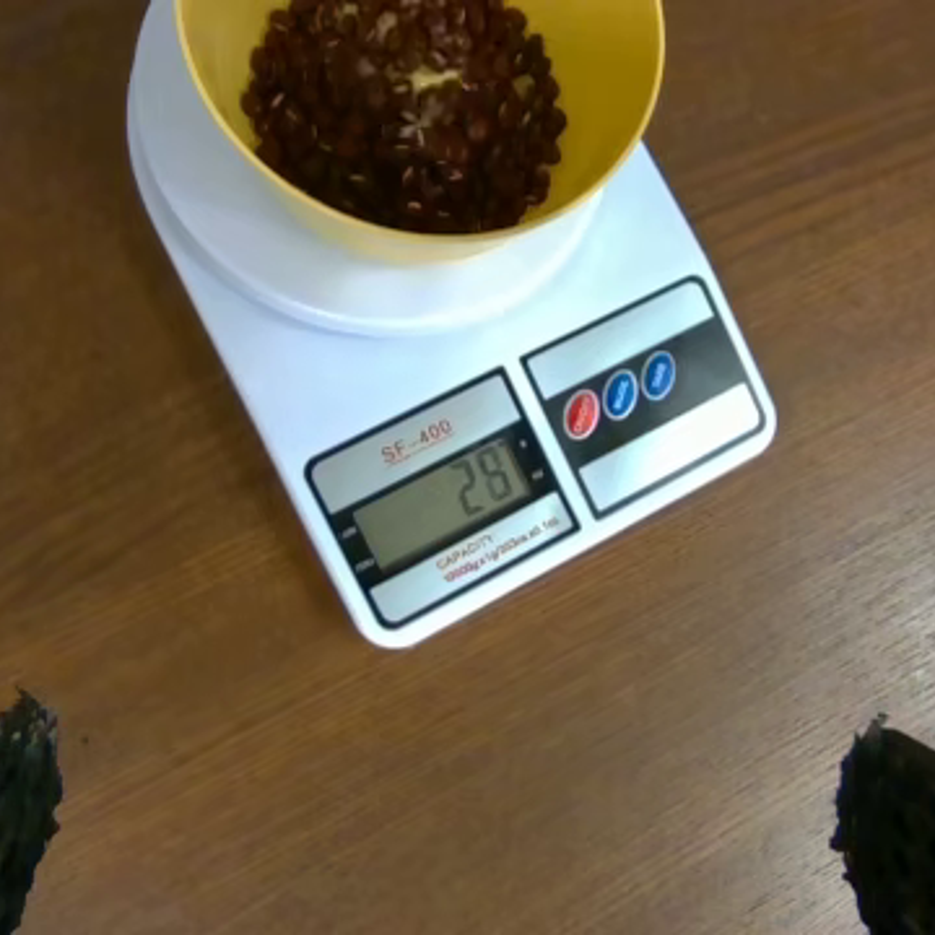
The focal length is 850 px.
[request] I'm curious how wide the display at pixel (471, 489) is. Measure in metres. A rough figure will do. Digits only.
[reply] 0.02
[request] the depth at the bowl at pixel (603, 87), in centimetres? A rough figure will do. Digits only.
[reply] 23
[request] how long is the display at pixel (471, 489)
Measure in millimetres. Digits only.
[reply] 51
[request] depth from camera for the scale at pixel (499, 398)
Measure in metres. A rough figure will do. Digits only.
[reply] 0.26
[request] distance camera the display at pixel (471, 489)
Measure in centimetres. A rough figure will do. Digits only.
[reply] 26
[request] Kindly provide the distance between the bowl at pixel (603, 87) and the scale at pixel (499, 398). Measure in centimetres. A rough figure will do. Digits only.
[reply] 9
